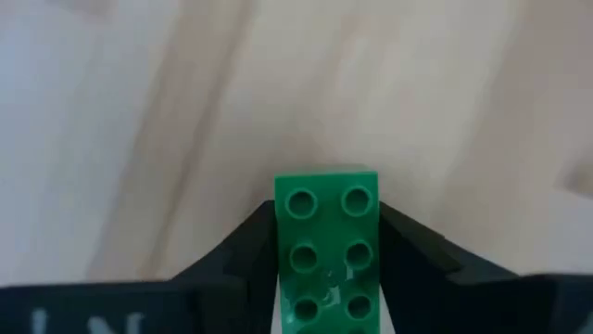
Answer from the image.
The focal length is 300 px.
**Range to pixel (220, 239)?**
10.9 cm

**I want to know how far the green studded block at (326, 243) is from pixel (420, 255).**
3.0 cm

**Is it the case that pixel (420, 255) is closer to the camera than pixel (303, 177)?**
yes

**From this vantage point, how far off is the green studded block at (326, 243)?**
9.1 cm

**If I drew a straight line from pixel (220, 239) to pixel (139, 173), how long would it be?**
3.7 cm

**Report the depth value at pixel (19, 202).**
10.4 cm

**Find the distance between pixel (539, 57) and the camera.**
10.8 cm

